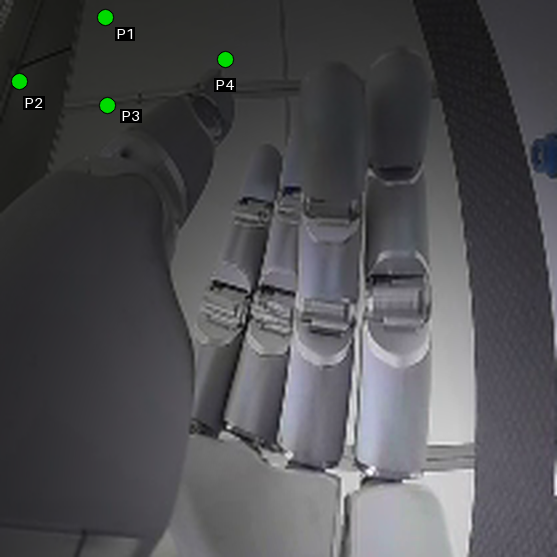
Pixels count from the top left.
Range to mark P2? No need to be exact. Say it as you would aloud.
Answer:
One thousand five hundred fifty-six millimetres
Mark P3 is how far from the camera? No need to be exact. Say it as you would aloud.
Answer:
One thousand one hundred thirty-one millimetres
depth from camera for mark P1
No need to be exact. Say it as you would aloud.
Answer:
One thousand two hundred two millimetres
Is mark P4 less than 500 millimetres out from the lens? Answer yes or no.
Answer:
No
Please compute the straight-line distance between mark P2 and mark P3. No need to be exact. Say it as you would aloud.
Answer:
One thousand twenty-eight millimetres
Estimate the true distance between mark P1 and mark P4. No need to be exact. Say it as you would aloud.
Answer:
Five hundred ninety-three millimetres
